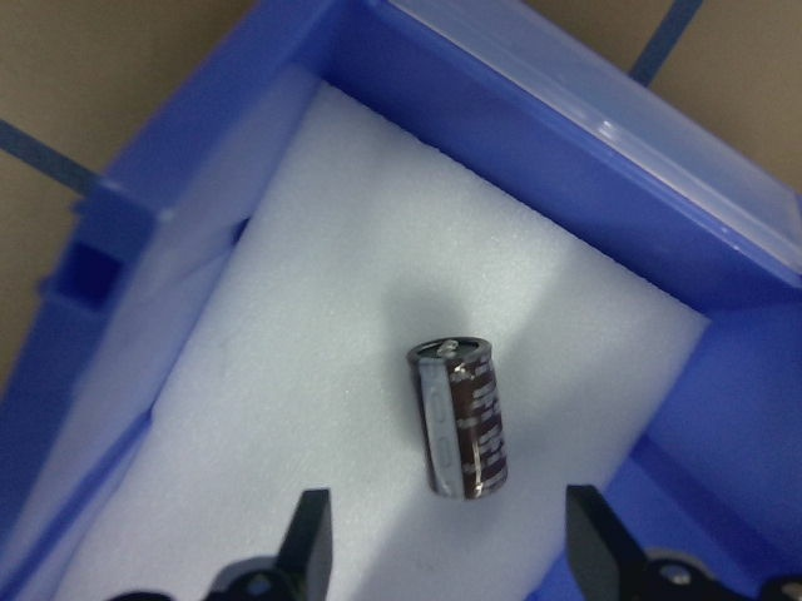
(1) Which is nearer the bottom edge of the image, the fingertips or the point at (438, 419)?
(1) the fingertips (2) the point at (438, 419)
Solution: 1
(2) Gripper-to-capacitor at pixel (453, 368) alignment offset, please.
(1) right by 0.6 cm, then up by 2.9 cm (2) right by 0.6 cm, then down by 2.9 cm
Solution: 1
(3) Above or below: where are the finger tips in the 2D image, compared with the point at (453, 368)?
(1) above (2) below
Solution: 2
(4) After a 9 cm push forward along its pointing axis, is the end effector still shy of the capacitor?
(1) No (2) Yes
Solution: 1
